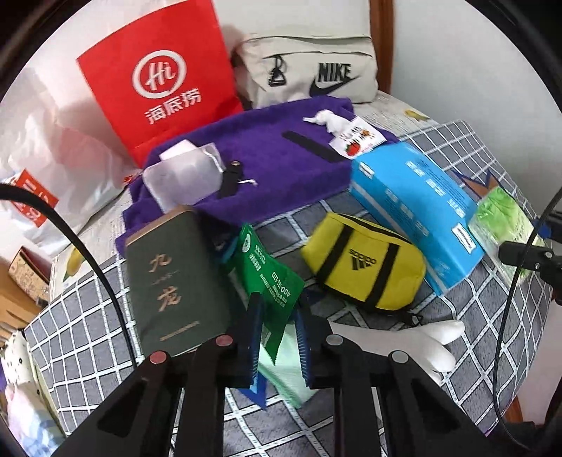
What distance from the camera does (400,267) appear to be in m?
0.161

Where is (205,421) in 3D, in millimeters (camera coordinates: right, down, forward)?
(-18, 44, 38)

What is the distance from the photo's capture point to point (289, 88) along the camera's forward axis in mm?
312

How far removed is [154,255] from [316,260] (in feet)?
0.445

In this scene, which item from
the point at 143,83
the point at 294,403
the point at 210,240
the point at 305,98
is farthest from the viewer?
the point at 305,98

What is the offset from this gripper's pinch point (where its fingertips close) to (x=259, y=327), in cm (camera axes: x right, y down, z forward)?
(-0.8, 0.1, -4.1)

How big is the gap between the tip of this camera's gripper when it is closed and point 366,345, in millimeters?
76

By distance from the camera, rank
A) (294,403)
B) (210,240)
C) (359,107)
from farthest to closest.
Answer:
1. (359,107)
2. (210,240)
3. (294,403)

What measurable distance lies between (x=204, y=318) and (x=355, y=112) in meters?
0.441

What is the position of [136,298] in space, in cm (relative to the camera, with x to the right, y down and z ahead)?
(-10.6, 4.1, 13.5)

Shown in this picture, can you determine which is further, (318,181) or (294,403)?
(318,181)

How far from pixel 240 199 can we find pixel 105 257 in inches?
8.88

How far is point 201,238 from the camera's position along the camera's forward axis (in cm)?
16.2

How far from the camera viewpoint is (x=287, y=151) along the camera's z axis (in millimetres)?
289

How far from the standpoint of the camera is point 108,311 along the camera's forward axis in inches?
7.38

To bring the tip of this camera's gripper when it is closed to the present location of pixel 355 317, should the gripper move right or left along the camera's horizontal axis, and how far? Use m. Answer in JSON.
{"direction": "right", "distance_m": 0.067}

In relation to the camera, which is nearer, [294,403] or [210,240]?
[294,403]

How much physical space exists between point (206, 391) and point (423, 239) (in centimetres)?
18.7

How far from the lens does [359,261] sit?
18.0 centimetres

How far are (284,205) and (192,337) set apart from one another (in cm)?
15.8

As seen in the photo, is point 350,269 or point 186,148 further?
point 186,148

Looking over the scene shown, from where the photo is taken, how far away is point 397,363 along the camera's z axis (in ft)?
0.187

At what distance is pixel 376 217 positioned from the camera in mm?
214

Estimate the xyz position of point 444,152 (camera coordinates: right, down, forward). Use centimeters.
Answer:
(29.1, -16.0, 26.4)

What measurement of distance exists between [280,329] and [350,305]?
8.9cm

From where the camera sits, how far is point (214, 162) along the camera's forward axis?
26.3 centimetres

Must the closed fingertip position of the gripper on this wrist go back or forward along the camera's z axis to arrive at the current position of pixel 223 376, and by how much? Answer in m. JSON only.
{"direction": "back", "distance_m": 0.071}
